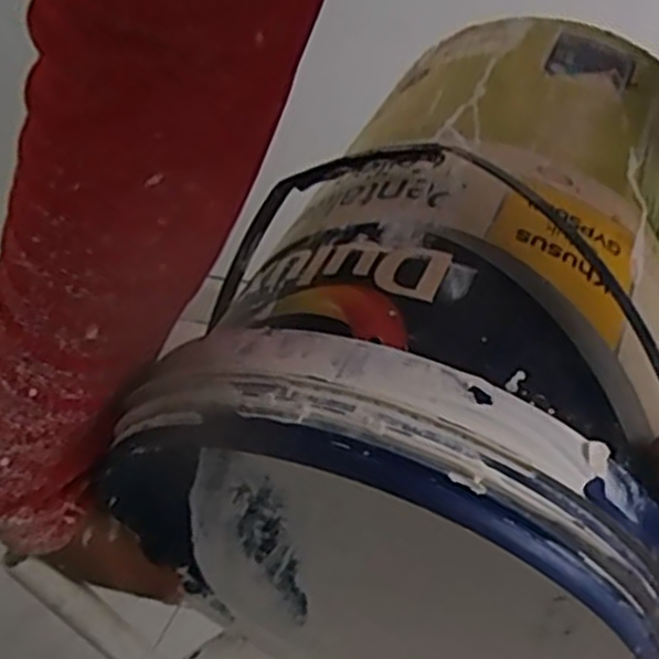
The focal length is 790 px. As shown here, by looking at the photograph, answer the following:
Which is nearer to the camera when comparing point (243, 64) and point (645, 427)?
point (243, 64)

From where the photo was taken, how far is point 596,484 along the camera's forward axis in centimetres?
30.1

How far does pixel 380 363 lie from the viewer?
0.313m

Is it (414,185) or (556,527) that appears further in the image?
(414,185)

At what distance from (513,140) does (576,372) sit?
0.151 meters

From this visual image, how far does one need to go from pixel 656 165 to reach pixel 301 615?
37.0 centimetres

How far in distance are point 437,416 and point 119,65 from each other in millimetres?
160

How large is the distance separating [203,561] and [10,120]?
2.192m

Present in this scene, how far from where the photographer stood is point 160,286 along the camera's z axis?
0.333 metres

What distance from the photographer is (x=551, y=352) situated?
0.341m

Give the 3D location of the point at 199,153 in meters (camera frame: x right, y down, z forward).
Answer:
(-0.046, -0.062, 0.298)

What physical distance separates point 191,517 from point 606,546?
292mm

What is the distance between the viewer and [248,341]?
343 mm

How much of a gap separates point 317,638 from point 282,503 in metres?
0.097

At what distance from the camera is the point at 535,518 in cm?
29.0

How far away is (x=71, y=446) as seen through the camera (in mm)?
381

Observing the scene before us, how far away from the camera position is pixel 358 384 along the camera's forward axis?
12.12 inches

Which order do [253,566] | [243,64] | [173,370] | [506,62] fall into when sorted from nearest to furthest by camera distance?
1. [243,64]
2. [173,370]
3. [506,62]
4. [253,566]

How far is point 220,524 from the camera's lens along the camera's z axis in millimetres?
528

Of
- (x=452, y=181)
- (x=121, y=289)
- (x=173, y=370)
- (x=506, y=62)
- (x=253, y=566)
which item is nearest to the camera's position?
(x=121, y=289)

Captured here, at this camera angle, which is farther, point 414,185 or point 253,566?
point 253,566

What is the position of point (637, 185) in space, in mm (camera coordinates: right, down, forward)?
(172, -80, 434)

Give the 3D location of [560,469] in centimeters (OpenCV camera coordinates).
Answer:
(9.0, 5.5, 29.7)
